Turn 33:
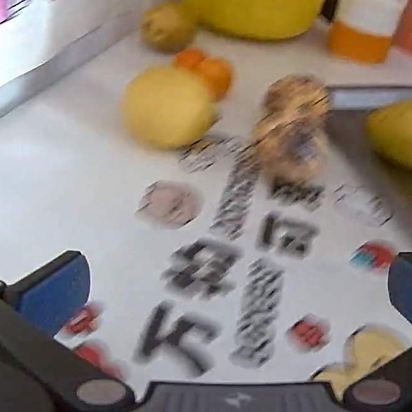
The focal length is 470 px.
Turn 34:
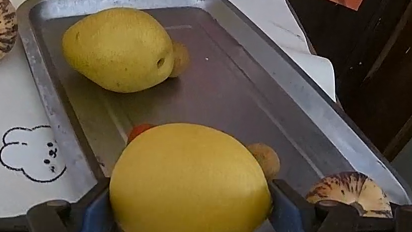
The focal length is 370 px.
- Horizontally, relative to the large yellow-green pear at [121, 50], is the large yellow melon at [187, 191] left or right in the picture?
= right
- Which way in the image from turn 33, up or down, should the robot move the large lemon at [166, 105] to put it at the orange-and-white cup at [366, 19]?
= up
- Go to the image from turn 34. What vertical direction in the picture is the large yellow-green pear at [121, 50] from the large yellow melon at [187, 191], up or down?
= up
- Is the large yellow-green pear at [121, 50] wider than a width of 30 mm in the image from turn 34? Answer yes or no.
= Yes.
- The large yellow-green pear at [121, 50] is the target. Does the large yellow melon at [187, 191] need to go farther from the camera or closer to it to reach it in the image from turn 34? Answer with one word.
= farther
